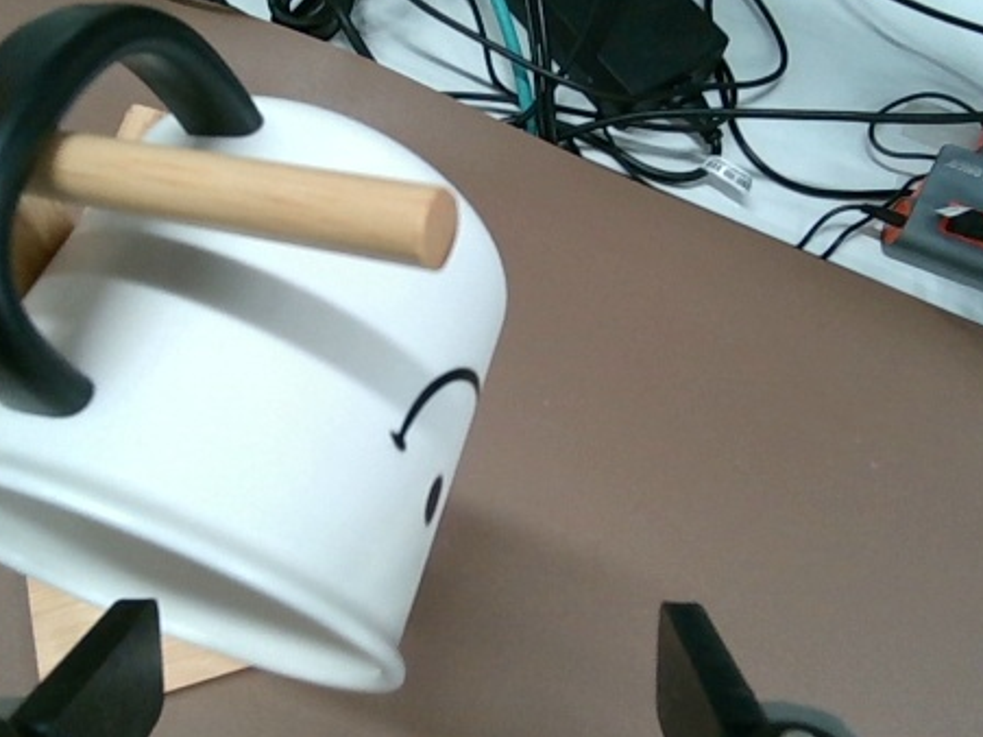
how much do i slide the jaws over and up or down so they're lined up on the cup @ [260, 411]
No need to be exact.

left 2 cm; up 5 cm

